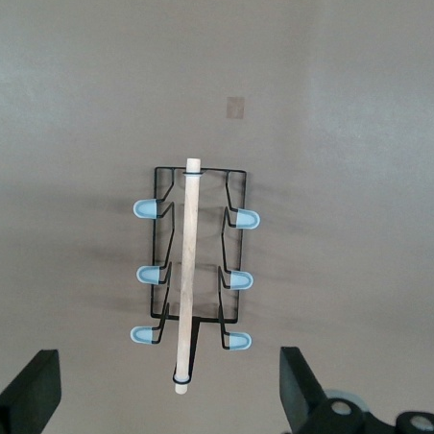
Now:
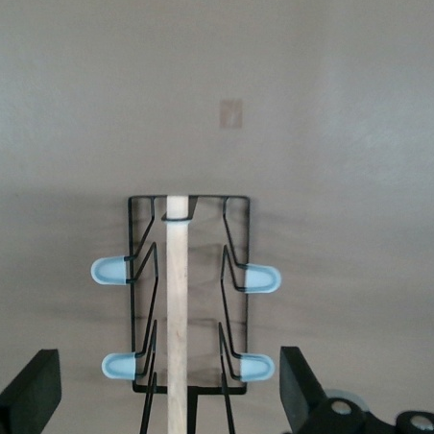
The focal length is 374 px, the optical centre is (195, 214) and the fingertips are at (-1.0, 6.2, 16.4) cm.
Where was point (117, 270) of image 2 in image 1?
[151, 208]
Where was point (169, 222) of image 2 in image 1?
[187, 175]
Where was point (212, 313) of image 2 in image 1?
[214, 260]
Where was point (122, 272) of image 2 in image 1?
[154, 209]
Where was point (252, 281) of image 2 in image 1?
[240, 220]
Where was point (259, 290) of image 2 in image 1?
[246, 227]
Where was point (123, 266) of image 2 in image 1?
[155, 205]
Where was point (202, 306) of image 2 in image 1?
[206, 254]
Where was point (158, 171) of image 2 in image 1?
[178, 149]
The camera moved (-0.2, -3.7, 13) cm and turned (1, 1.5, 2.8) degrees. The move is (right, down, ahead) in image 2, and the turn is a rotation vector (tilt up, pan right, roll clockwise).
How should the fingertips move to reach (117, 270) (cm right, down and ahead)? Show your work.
Match in image 1: (151, 208)
Lens distortion: small
Corrected for the turn = (151, 208) rotated by (-1, -1.5, -2.8) degrees = (141, 217)
Disparity in y = 217 − 270 = -53 px
Pixels from centre = 217 − 214 = 3 px
Depth = (focal length × move down − pixels from centre × move ahead) ÷ disparity = (374 × (-3.7) − 3 × 13) ÷ (-53) = (-1383.8 − 39) ÷ (-53) = -1422.8 ÷ (-53) = 26.8 cm
Right of the camera = (x − centre x) × depth ÷ focal length = (117 − 195) × 26.8 ÷ 374 = -5.6 cm
Down from the camera = (y − centre y) × depth ÷ focal length = (270 − 214) × 26.8 ÷ 374 = 4.0 cm
From the fingertips = (right, down, depth) − fingertips = (-5.6, 4.0, 26.8) − (-1.0, 6.2, 16.4) = (-4.6, -2.2, 10.4) cm
Would the fingertips close on that exact spot? no
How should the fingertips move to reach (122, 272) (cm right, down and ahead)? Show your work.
Match in image 1: (154, 209)
Lens distortion: small
Corrected for the turn = (154, 209) rotated by (-1, -1.5, -2.8) degrees = (144, 218)
Disparity in y = 218 − 272 = -54 px
Pixels from centre = 218 − 214 = 4 px
Depth = (focal length × move down − pixels from centre × move ahead) ÷ disparity = (374 × (-3.7) − 4 × 13) ÷ (-54) = (-1383.8 − 52) ÷ (-54) = -1435.8 ÷ (-54) = 26.6 cm
Right of the camera = (x − centre x) × depth ÷ focal length = (122 − 195) × 26.6 ÷ 374 = -5.2 cm
Down from the camera = (y − centre y) × depth ÷ focal length = (272 − 214) × 26.6 ÷ 374 = 4.1 cm
From the fingertips = (right, down, depth) − fingertips = (-5.2, 4.1, 26.6) − (-1.0, 6.2, 16.4) = (-4.2, -2.1, 10.2) cm
Would the fingertips close on that exact spot? no
